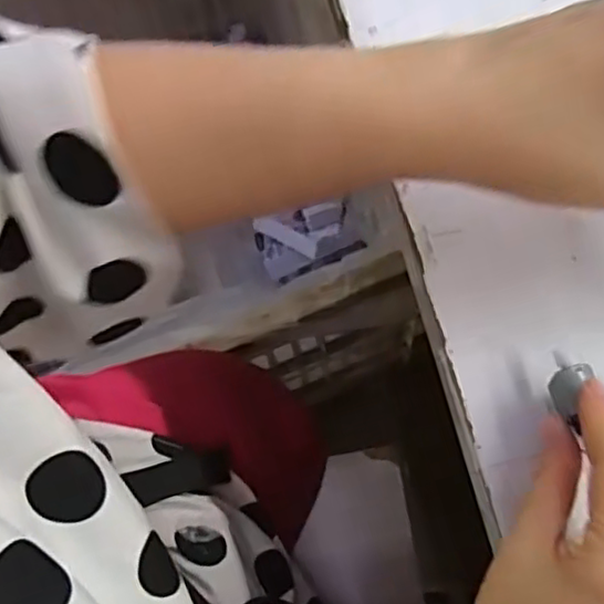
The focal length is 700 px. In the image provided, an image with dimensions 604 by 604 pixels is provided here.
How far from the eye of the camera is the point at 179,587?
319 millimetres

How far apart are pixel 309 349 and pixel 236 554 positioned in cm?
40.6

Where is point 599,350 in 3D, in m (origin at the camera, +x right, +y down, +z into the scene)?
(0.131, 0.023, 0.300)

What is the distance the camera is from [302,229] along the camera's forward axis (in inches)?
38.58

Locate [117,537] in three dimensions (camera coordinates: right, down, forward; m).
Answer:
(-0.079, 0.103, 0.297)

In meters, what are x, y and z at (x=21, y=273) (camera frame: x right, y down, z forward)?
(-0.131, -0.008, 0.358)

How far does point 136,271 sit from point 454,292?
149mm

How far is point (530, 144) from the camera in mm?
243

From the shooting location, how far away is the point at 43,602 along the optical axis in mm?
250

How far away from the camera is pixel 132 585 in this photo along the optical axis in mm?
299

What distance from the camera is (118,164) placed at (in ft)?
0.995

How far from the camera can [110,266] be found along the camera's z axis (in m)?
0.337

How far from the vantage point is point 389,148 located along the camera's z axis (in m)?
0.268

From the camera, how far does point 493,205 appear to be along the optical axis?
0.328m
